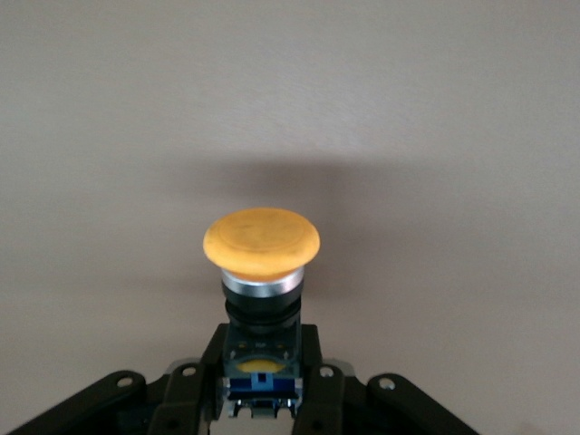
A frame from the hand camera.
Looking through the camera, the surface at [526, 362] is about 309mm away.
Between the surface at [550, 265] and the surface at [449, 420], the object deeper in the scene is the surface at [550, 265].
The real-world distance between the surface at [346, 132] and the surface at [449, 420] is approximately 216mm.
